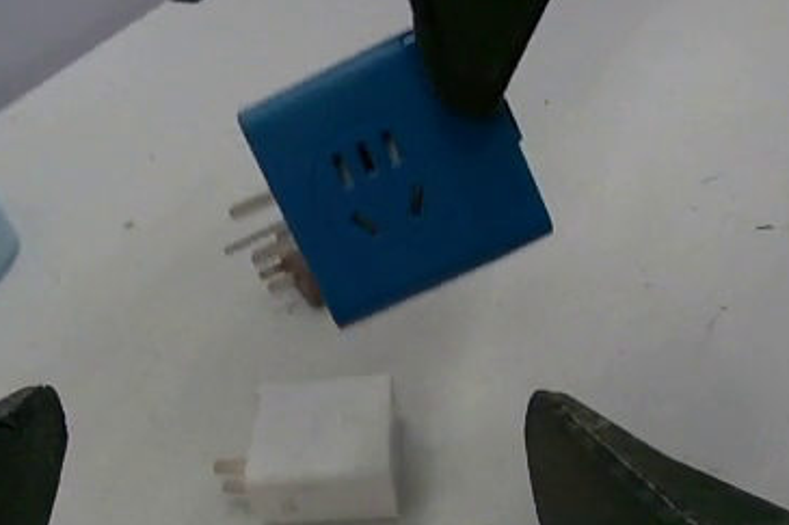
### What would you say the width of the small white plug adapter @ (321,463) is? Measure in cm. Just the number.
5.8

### How far away does the small white plug adapter @ (321,463) sit from the point where this was shot? Measure in cm. Just the number.
31.9

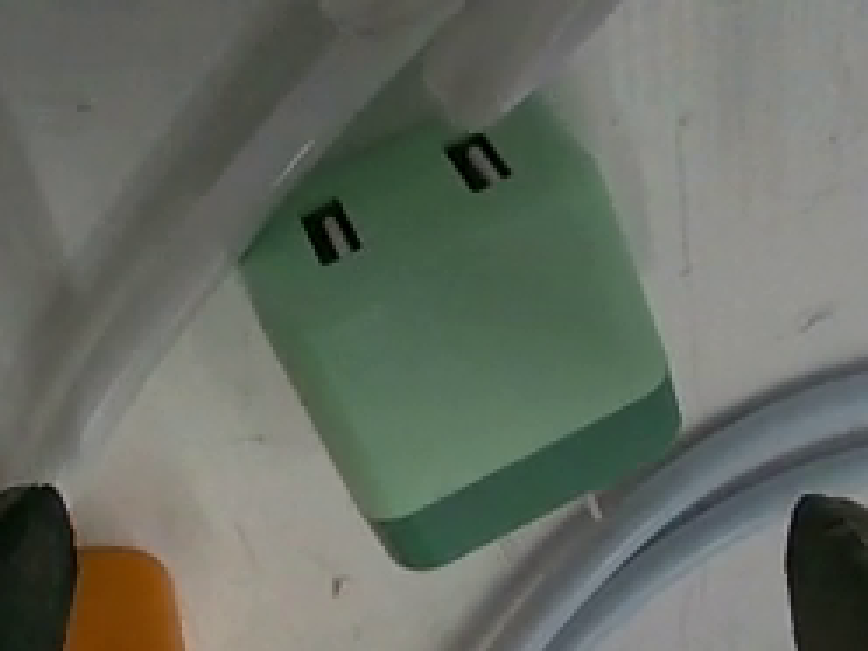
### What would you say the width of the green plug @ (446,295) is? Measure in cm. Just the number.
4.0

### How far away does the green plug @ (446,295) sit from the point where this was shot? Measure in cm. Just the number.
14.9

